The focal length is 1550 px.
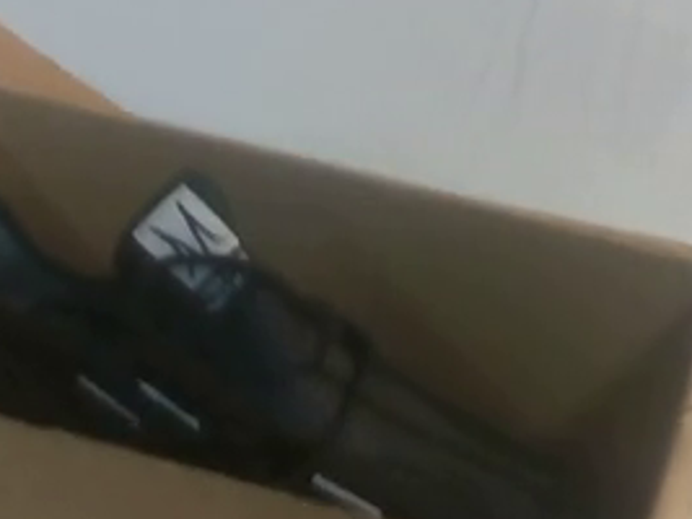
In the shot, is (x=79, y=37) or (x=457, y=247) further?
(x=79, y=37)

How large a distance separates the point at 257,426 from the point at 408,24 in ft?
1.165

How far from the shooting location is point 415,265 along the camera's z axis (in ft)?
1.904

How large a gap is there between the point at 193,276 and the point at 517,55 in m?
0.331

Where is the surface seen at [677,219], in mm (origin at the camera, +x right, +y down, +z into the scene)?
(174, -21, 812)

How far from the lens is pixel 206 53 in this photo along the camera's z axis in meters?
0.863

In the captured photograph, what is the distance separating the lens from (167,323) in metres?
0.522

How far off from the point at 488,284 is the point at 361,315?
53mm

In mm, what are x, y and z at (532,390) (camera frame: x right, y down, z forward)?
(70, 50, 584)

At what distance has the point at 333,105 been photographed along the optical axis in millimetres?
850

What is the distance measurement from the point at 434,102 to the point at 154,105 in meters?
0.165

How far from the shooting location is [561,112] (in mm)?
808

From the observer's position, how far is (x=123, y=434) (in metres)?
0.527

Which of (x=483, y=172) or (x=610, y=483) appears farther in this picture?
(x=483, y=172)

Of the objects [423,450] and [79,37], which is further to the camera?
[79,37]

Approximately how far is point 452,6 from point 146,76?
0.606ft

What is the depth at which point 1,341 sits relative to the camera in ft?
1.763

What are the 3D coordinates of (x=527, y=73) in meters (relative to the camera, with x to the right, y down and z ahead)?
(0.094, -0.096, 0.805)

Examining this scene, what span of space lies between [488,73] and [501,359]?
0.874 ft

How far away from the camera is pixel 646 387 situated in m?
0.565

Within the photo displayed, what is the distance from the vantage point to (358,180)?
0.576 metres
